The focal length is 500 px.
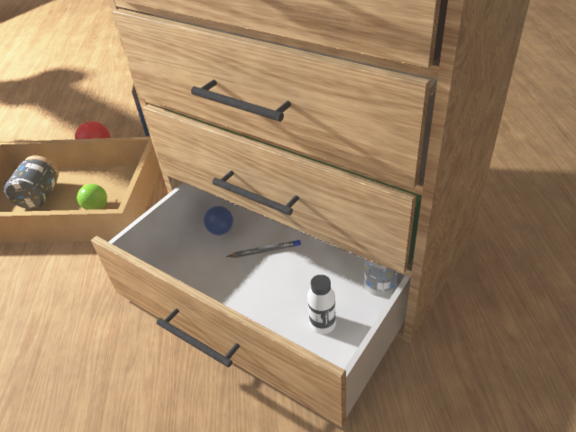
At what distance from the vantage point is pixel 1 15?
6.693 feet

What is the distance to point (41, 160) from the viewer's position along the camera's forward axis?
1.12 metres

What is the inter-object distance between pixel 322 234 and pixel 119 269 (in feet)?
1.10

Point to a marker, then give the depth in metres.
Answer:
(265, 249), 0.935 metres

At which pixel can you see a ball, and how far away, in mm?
(218,220), 947 mm

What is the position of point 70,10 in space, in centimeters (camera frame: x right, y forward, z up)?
(-86.5, 203.0, 81.9)

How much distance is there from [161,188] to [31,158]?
0.29 m

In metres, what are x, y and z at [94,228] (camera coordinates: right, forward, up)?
(-0.382, 1.001, -0.025)

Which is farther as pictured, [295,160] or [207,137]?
[207,137]

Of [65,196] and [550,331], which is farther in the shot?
[65,196]

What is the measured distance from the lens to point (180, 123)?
773mm

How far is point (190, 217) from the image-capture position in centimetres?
98.6

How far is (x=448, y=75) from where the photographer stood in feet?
1.59

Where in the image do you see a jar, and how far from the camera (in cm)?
(32, 182), 106.6 cm

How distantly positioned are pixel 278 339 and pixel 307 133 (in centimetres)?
26.4

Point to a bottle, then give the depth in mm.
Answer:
(322, 305), 750 mm

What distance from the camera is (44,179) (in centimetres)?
109.5

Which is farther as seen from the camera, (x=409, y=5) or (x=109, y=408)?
(x=109, y=408)

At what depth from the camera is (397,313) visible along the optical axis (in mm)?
747

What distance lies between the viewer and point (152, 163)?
1.14m

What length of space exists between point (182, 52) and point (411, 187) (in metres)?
0.35
